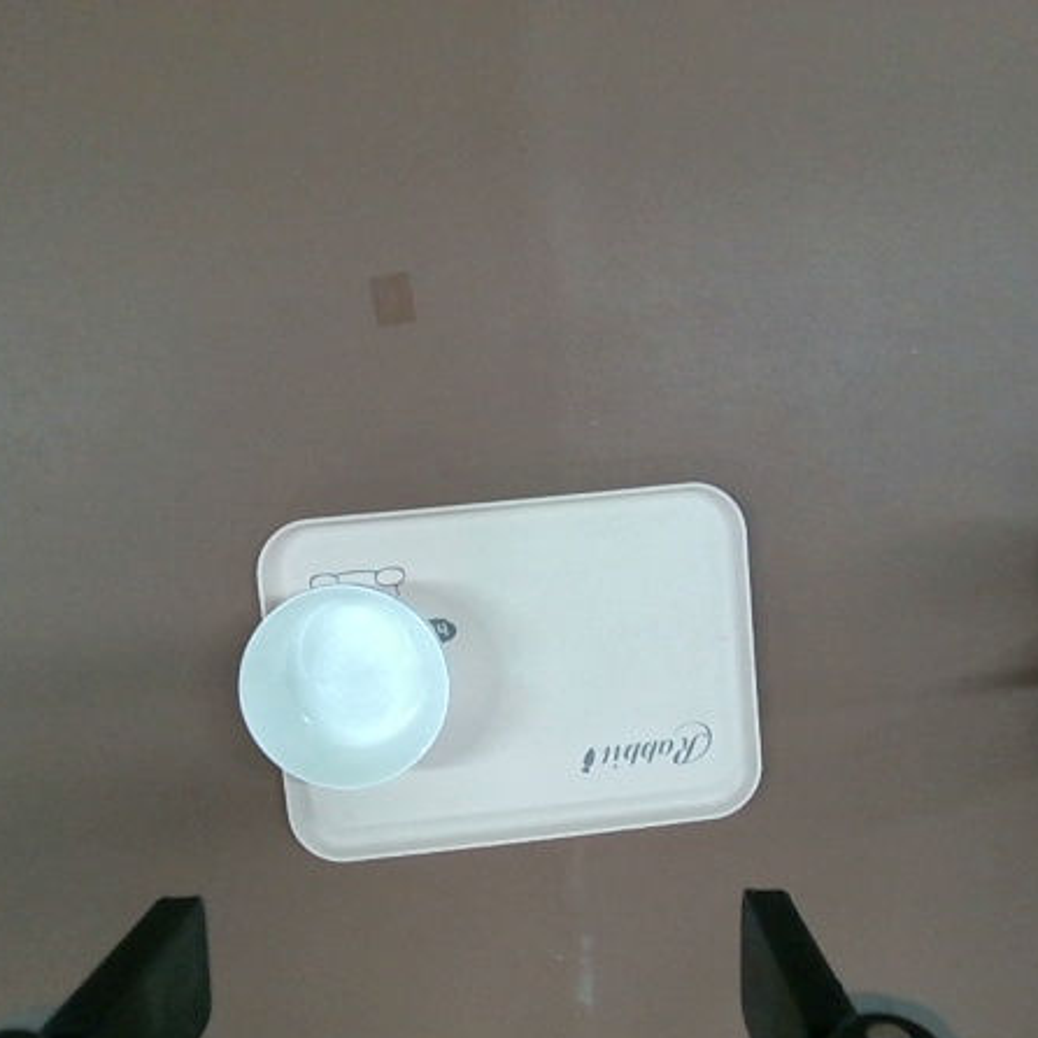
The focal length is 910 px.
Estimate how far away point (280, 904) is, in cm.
58.6
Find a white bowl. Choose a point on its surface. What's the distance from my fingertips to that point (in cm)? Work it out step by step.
Where the fingertips would meet: pixel (479, 909), depth ≈ 16.4 cm
White bowl: pixel (345, 680), depth ≈ 55.7 cm
Ahead = object depth − fingertip depth = 55.7 − 16.4 = 39.3 cm
Right of the fingertips ≈ -10.7 cm
Down from the fingertips ≈ 0.7 cm
Distance = √(ahead² + right² + down²) = √(39.3² + (-10.7)² + 0.7²) = 40.7 cm
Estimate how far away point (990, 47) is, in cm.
55.8
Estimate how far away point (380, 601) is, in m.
0.529
